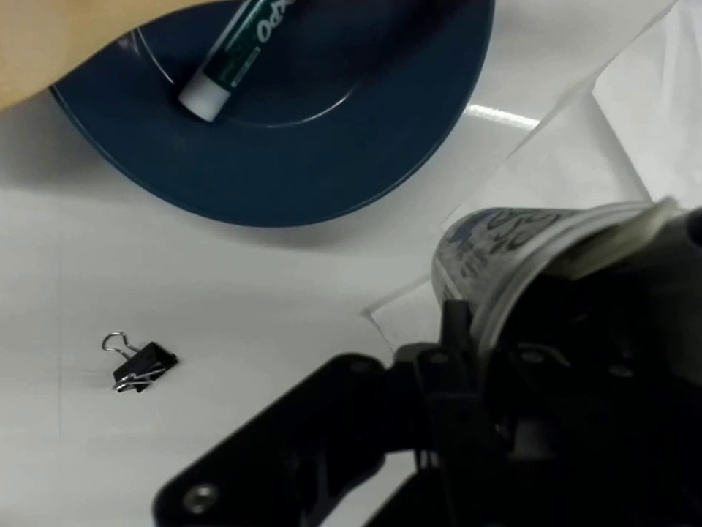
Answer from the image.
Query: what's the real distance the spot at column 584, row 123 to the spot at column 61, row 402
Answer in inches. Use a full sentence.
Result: The distance of the spot at column 584, row 123 from the spot at column 61, row 402 is about 14.5 in.
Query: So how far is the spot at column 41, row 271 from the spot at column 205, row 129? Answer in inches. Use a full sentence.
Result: The vector from the spot at column 41, row 271 to the spot at column 205, row 129 has a length of 4.8 in.
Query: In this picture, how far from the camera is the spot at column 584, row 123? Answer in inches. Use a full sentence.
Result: The spot at column 584, row 123 has a depth from the camera of 12.9 in.
